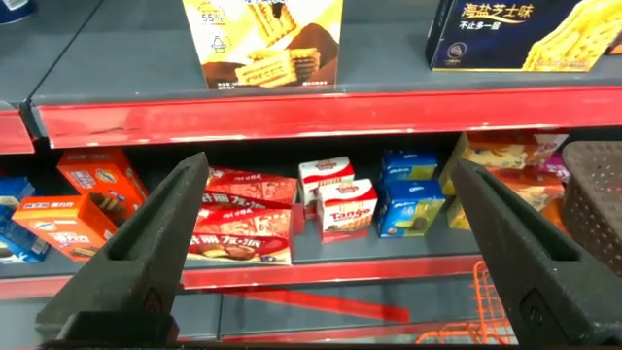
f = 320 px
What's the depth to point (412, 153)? 0.608 m
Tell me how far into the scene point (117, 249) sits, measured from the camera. 0.079 m
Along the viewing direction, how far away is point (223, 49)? 0.244 m
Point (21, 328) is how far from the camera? 0.873 m
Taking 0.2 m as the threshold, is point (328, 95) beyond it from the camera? Yes
